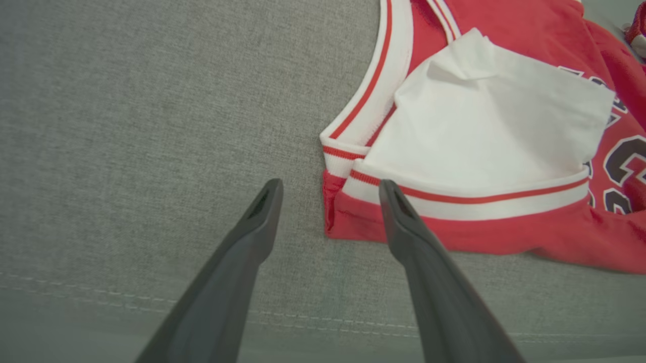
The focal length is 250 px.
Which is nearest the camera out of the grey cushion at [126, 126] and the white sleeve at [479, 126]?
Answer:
That would be the grey cushion.
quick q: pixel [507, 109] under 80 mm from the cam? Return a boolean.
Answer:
False
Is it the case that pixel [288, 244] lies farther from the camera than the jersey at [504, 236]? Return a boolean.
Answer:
False
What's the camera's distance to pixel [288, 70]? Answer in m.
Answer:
0.128 m or so.
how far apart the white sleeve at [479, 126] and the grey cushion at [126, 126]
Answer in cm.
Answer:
Close to 18.7 cm.
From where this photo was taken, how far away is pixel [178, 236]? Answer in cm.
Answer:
10.8 cm or so.
